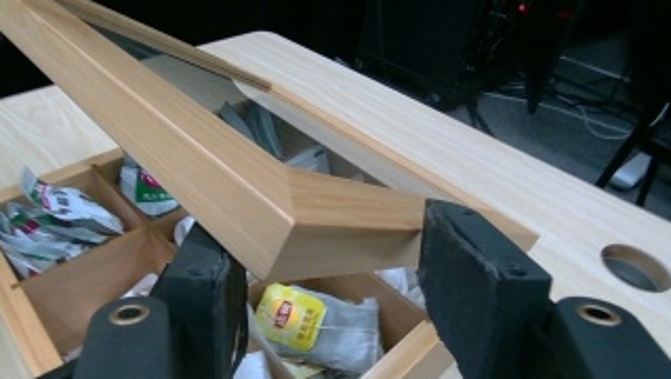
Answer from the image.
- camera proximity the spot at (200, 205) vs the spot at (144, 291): the spot at (200, 205)
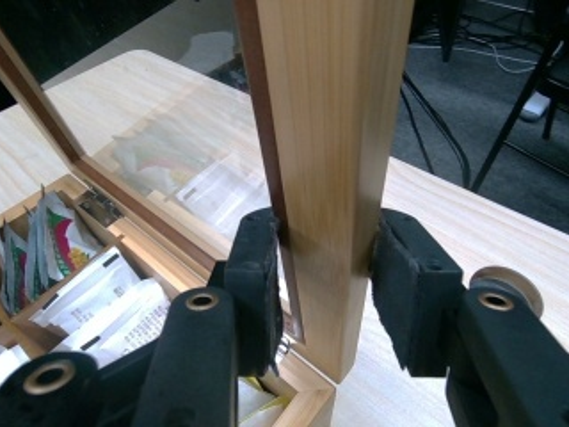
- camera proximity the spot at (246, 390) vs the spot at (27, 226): the spot at (246, 390)
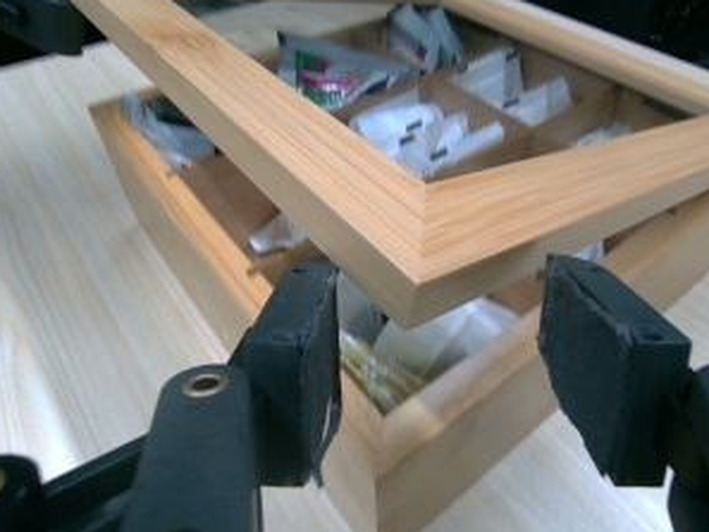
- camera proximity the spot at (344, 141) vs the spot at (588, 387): the spot at (588, 387)
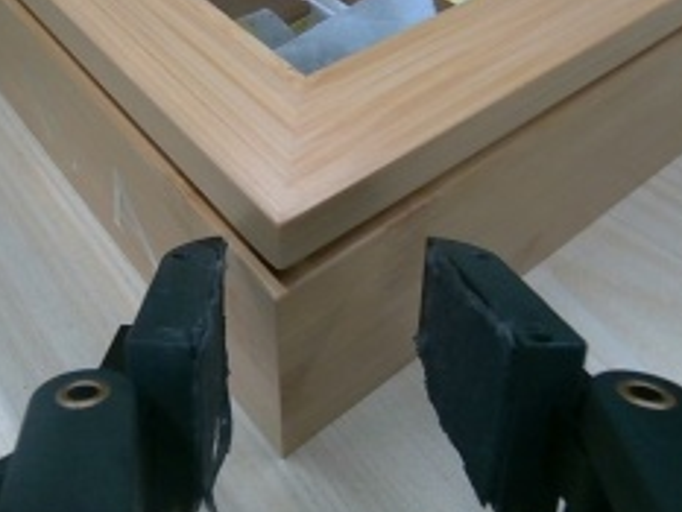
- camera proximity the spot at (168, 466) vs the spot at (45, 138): the spot at (168, 466)
